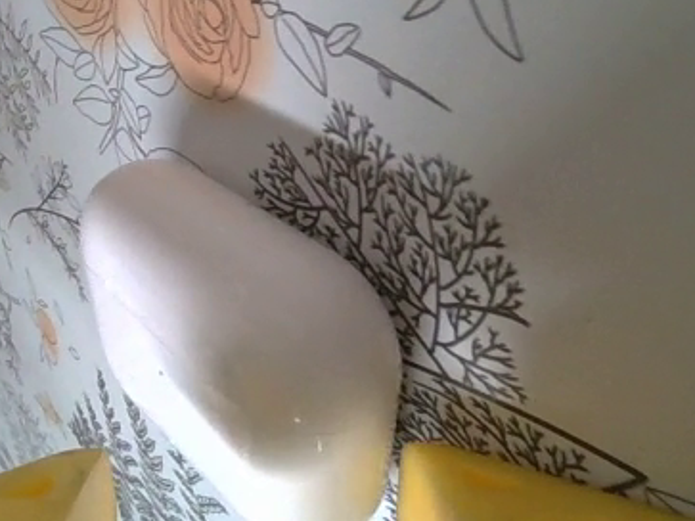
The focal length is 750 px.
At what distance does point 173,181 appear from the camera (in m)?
0.11

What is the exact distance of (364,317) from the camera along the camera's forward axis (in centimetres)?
8.8

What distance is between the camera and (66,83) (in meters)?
0.15

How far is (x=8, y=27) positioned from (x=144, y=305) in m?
0.10

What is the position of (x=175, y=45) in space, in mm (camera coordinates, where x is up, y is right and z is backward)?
(33, -27, -112)

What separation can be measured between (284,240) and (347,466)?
0.03m

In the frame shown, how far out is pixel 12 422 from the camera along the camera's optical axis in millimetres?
307

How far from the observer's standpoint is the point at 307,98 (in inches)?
3.70

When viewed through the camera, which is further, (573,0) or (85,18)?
(85,18)

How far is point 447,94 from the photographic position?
78 millimetres

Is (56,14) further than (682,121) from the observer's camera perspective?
Yes

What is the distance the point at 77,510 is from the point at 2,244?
0.577ft

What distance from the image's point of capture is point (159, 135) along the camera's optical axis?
12.5 centimetres

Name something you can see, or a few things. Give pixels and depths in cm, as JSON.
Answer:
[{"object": "white case", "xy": [234, 349], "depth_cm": 8.9}]

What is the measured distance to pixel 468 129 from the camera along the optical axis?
0.08 meters

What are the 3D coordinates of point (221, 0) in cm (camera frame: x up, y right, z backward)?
(3.6, -1.7, -10.0)

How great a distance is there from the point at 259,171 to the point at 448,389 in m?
0.04

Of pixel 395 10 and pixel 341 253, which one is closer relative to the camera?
pixel 395 10
